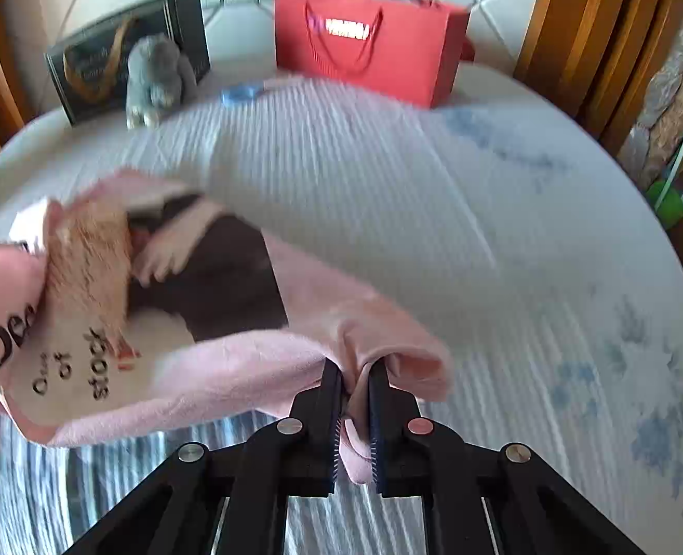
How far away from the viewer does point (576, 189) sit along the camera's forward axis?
0.320 metres

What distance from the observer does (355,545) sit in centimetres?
14.2

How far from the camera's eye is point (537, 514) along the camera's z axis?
0.043 metres

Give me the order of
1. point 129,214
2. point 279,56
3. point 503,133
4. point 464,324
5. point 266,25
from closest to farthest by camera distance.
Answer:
point 464,324 → point 129,214 → point 503,133 → point 279,56 → point 266,25

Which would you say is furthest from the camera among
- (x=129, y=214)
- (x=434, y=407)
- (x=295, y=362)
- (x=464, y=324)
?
(x=129, y=214)

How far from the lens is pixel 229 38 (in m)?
0.603

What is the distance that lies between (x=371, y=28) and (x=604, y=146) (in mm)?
874

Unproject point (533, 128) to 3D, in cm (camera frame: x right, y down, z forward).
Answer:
(29.6, -23.4, 39.3)

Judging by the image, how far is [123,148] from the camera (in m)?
0.337

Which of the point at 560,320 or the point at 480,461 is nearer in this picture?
the point at 480,461

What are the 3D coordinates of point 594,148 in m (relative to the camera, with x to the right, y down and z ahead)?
(0.440, -0.229, 0.395)

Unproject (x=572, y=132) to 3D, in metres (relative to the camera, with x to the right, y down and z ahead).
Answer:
(0.404, -0.259, 0.412)

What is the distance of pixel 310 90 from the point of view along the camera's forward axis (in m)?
0.402

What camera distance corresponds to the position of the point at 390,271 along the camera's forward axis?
0.244 meters

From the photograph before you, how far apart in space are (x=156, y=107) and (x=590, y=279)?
579mm

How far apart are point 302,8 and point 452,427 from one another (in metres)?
0.511

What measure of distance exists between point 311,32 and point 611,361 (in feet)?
1.768

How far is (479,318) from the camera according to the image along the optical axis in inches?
8.84

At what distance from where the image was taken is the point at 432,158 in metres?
0.323

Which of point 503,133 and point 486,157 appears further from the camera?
point 503,133

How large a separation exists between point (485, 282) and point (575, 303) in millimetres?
97

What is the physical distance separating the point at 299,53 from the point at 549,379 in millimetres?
526

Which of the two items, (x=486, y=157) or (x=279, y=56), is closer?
(x=486, y=157)
